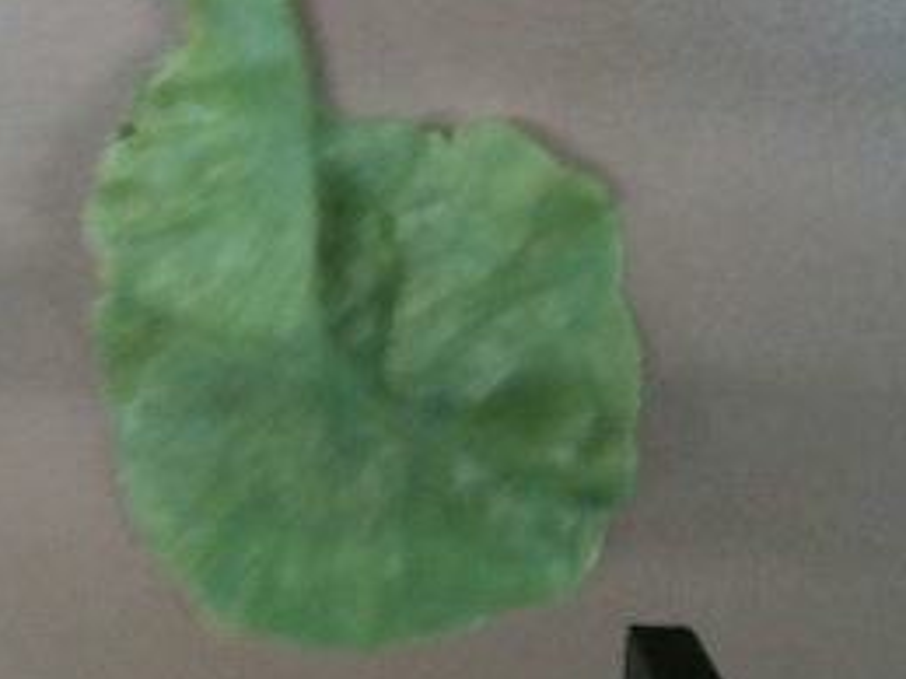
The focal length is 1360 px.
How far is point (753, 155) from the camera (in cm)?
25.8
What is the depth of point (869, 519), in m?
0.27
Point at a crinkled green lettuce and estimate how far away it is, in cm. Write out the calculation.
Location: (358, 320)
Edge pixels: (95, 305), (621, 230)
Span in the image = √((621 - 95)² + (305 - 230)²) = 531 px
Real span ≈ 10.0 cm
Depth = focal length × real span / span in the image = 1360 × 10.0 / 531 = 25.6 cm
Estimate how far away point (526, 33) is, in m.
0.25
